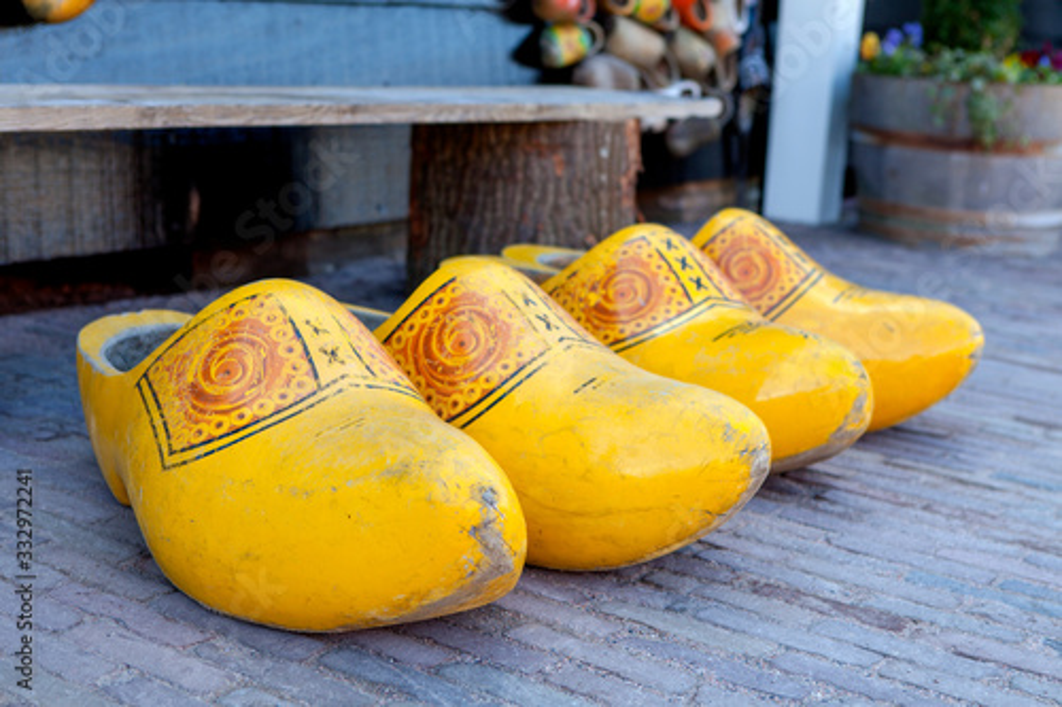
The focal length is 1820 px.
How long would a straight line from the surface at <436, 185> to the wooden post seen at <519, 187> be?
About 0.2 m
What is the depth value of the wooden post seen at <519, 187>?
About 3.8 m
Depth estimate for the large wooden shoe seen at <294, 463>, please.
About 2.2 m
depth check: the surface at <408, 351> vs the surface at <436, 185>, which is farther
The surface at <436, 185>
